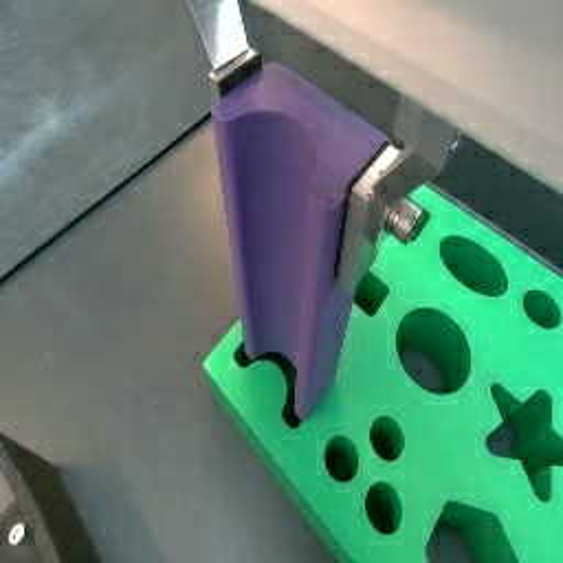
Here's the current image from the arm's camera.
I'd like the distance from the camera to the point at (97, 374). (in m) 0.30 meters
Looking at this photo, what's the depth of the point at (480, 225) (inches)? 12 inches
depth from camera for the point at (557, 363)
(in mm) 236 millimeters
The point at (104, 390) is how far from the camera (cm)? 29 centimeters
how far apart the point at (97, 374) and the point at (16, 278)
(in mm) 137 millimeters
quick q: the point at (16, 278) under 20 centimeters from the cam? No
